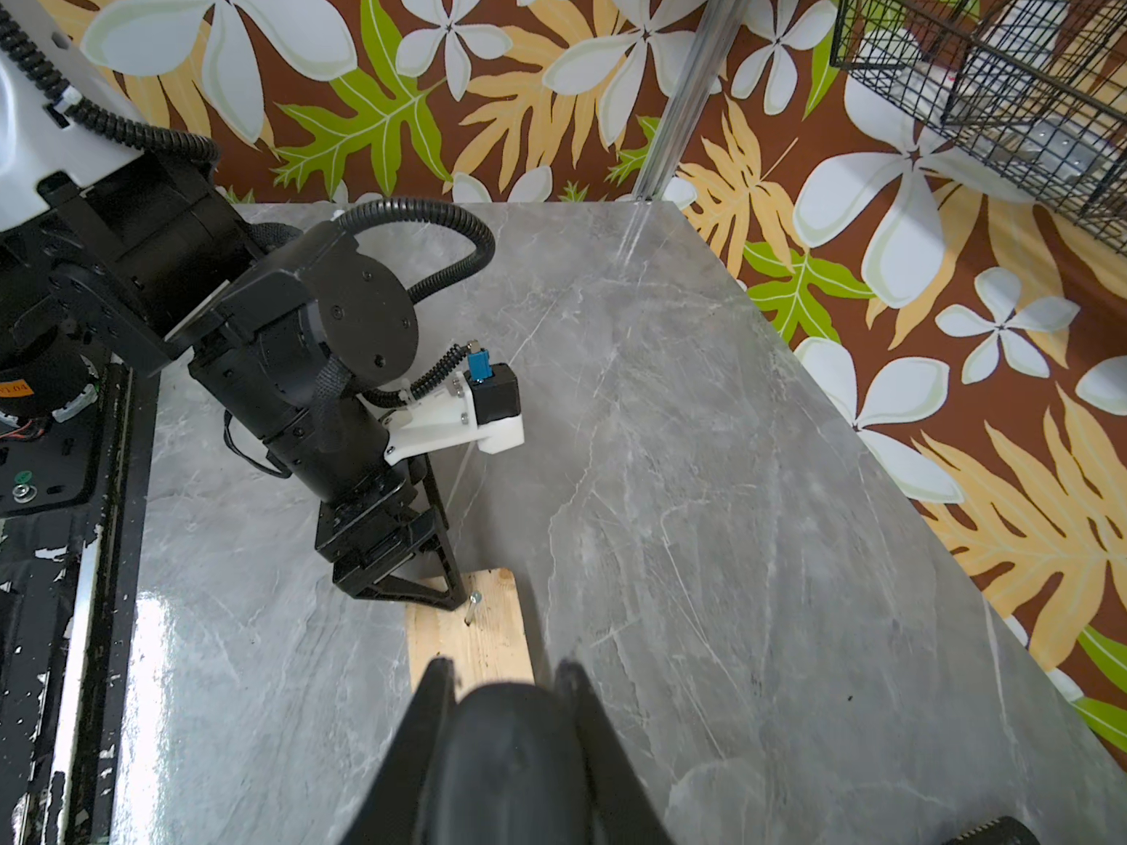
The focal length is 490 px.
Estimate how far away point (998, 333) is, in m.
0.450
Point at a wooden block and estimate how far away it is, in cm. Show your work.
Position in the image: (489, 649)
Endpoints: (407, 647), (523, 624)
Size in pixels = √((523 - 407)² + (647 - 624)²) = 118 px
Real size ≈ 7.7 cm
Depth = focal length × real size / size in pixels = 490 × 7.7 / 118 = 32.0 cm
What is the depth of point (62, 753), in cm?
28.6
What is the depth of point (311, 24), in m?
0.523
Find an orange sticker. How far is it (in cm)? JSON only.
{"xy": [9, 389], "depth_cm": 35.0}
